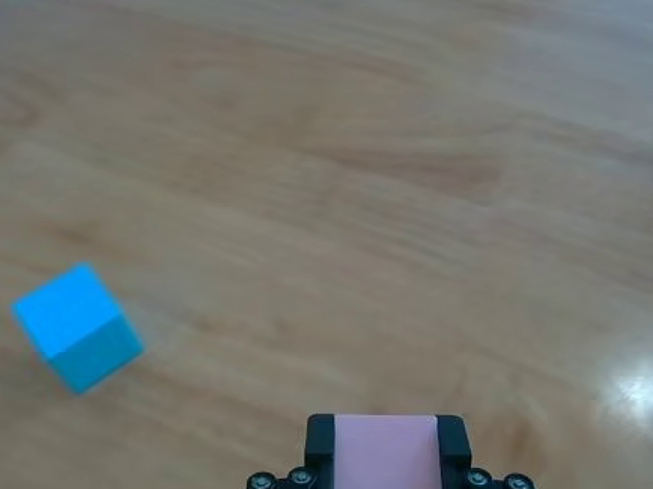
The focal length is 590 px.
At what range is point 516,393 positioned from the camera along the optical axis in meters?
0.222

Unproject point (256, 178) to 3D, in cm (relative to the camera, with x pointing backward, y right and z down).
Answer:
(-29.8, -3.4, -3.2)

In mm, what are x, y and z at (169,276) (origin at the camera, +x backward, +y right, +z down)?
(-262, -69, 14)

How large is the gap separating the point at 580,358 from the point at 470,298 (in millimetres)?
50

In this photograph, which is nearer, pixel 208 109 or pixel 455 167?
pixel 455 167

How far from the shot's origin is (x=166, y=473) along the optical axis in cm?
20.8

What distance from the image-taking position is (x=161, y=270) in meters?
0.265

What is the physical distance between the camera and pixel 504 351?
0.234 meters

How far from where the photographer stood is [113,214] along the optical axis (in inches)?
11.24

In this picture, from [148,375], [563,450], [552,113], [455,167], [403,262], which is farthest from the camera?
[552,113]

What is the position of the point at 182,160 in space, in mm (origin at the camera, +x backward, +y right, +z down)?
(-307, -73, -42)

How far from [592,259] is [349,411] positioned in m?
0.131

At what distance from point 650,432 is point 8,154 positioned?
1.067 ft

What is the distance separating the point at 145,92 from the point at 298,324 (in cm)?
17.7

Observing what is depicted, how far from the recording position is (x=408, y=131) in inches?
12.40

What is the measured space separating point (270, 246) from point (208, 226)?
32 mm

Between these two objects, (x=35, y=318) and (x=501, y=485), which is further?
(x=35, y=318)

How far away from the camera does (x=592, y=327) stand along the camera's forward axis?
23.9cm

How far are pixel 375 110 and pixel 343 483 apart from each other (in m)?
0.222

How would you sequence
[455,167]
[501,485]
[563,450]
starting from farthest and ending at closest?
[455,167]
[563,450]
[501,485]

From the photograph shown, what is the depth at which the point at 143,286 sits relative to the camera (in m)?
0.259

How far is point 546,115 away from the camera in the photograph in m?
0.320

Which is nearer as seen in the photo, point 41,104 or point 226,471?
point 226,471
